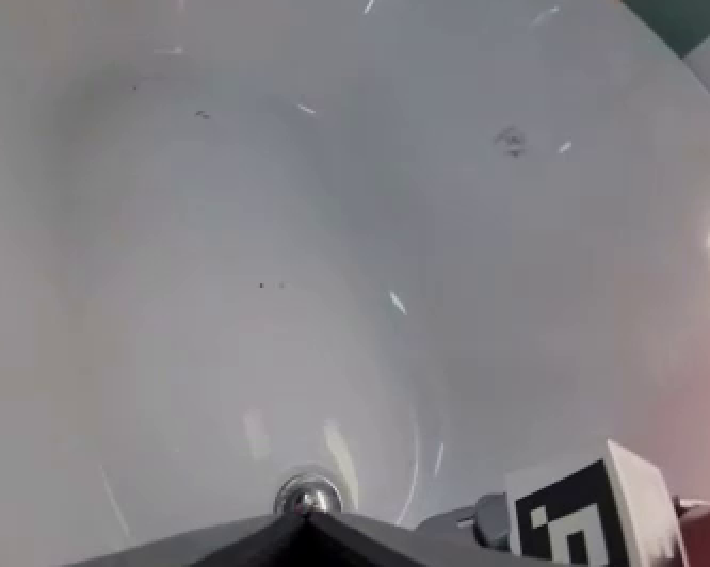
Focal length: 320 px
The real-world distance between the drain seen at <308, 497> and the surface at <188, 114> is approximately 53.0 centimeters.
The real-world distance between the surface at <79, 141> and the surface at <227, 393> is approximately 39.8 centimeters.
The real-world distance between the surface at <180, 297> and the surface at <331, 150> is approximately 32.5 centimeters.
The real-world distance between the surface at <50, 276> and the surface at <378, 463> is approximately 40.4 centimeters.
Of the two, the surface at <378, 463> and the drain seen at <308, 497>, the one nearest the camera is the drain seen at <308, 497>.
Between the surface at <331, 150> and the surface at <50, 276>, the one closer to the camera is the surface at <50, 276>.
Measured from the camera, the surface at <180, 297> is 30.2 centimeters away.
Weighing the surface at <79, 141> against the surface at <188, 114> for camera distance, the nearer is the surface at <79, 141>.
